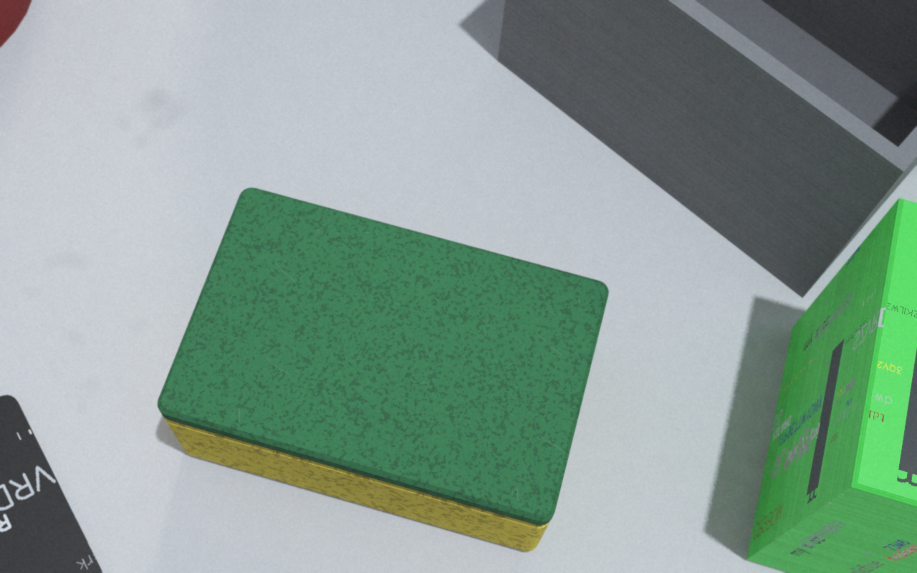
Q: How far are the sponge seen at (386, 367) and point (533, 115) from each other, in inches? Leave out the unit.
A: 4.0
Q: From this vantage point, how far off is the sponge seen at (386, 367), in inches? Leave out the unit.
A: 10.3
Q: Point (217, 370) is how far from the camera, in inches? Leave out the unit.
A: 10.2
Q: What distance separates point (390, 299) from the camera, in inches? Leave out the unit.
A: 10.5
Q: How far do you reckon point (390, 299) is from point (787, 445), in inches? Leave out the unit.
A: 3.8
